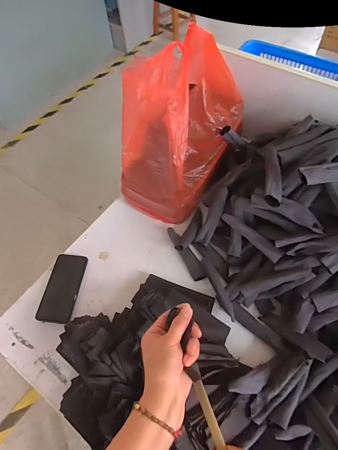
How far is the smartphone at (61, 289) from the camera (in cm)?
69.8
